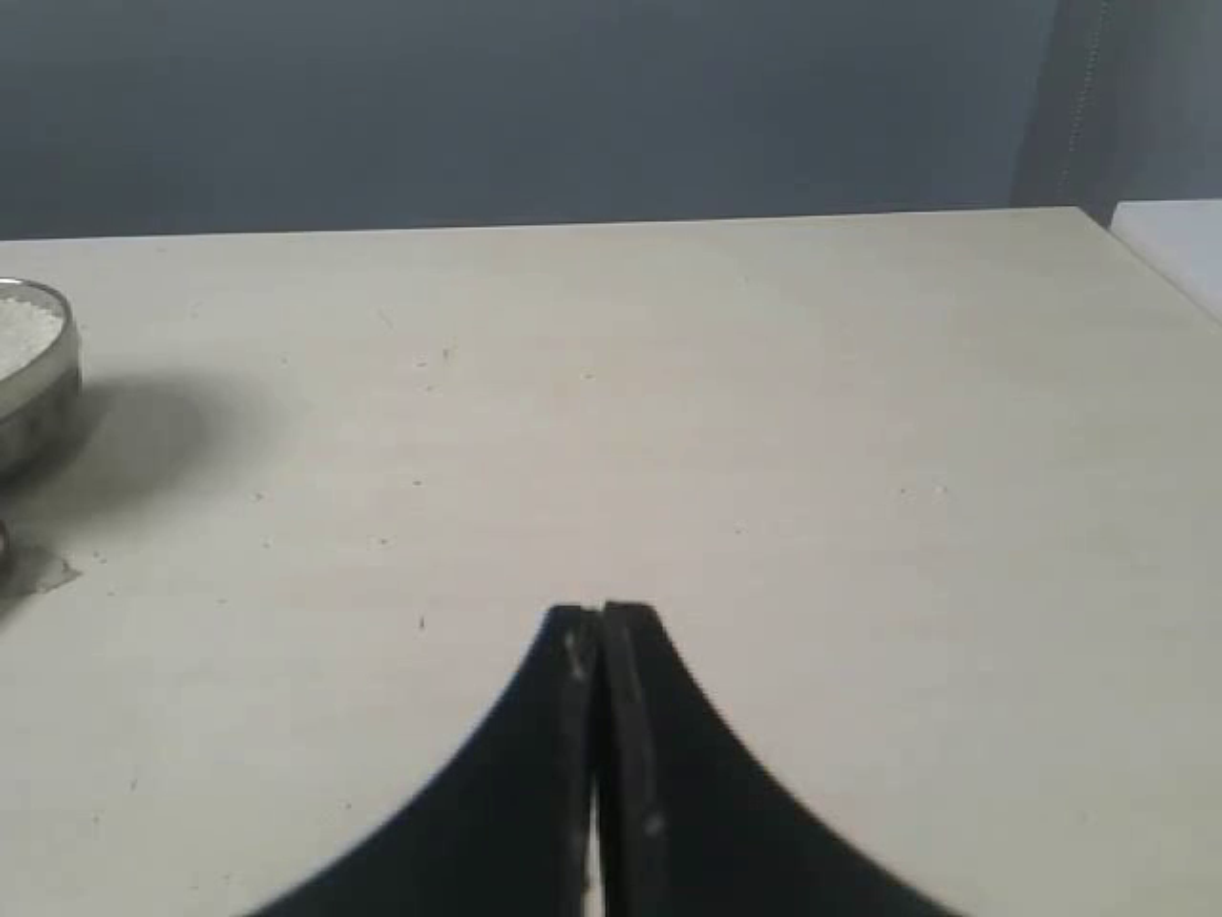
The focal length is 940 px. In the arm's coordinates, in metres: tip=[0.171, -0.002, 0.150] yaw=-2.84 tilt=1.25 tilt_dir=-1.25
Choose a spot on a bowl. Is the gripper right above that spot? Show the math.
Bowl: at (41, 402)
Spot straight below the gripper: below the image
Offset right in the image ≈ -0.249 m
Offset up in the image ≈ 0.250 m
Image right, in the arm's axes = (cos(yaw), sin(yaw)) = (cos(-2.84), sin(-2.84)) = (-0.955, -0.297)
Image up, in the arm's axes = (-sin(yaw), cos(yaw)) = (0.297, -0.955)
Move = offset right × image right + offset up × image up = -0.249 × (-0.955, -0.297) + 0.250 × (0.297, -0.955) = (0.312, -0.165) m
Target = tip + move = (0.171, -0.002) + (0.312, -0.165) = (0.483, -0.167) m
Length of the move = √(0.312² + (-0.165)²) = 0.353 m
Lined up (within 0.02 m)? 0.353 ≥ 0.02, so no
